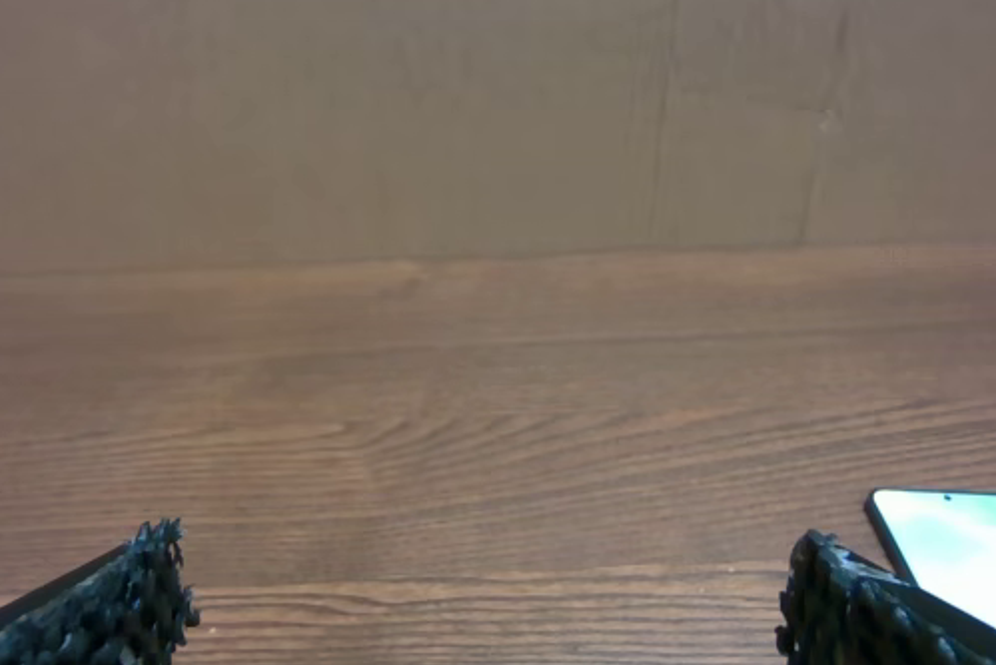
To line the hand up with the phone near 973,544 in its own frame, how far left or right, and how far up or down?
22.0 centimeters to the right and 14.0 centimeters down
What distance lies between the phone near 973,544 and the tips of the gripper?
30.3 centimeters
